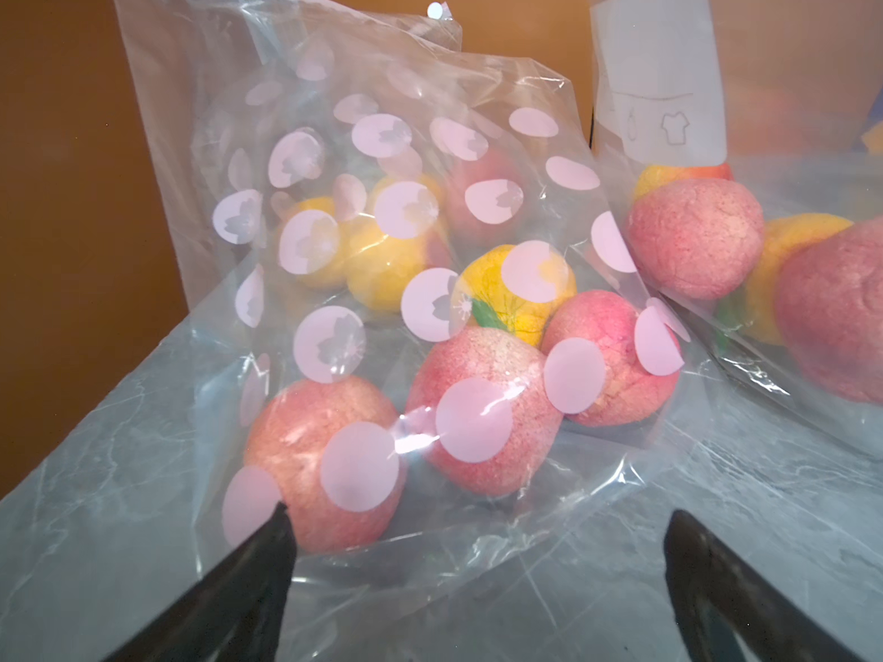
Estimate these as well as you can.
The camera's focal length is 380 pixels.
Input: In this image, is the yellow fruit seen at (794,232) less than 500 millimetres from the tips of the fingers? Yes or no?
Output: Yes.
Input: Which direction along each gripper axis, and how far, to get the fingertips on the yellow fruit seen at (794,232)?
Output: Right 155 millimetres, up 38 millimetres and forward 124 millimetres.
